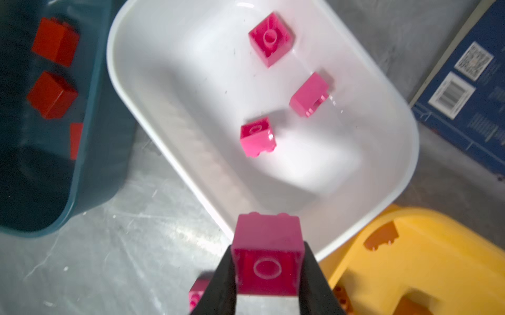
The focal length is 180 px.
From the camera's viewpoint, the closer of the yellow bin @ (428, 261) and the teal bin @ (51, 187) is the yellow bin.
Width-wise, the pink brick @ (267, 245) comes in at 31 millimetres.
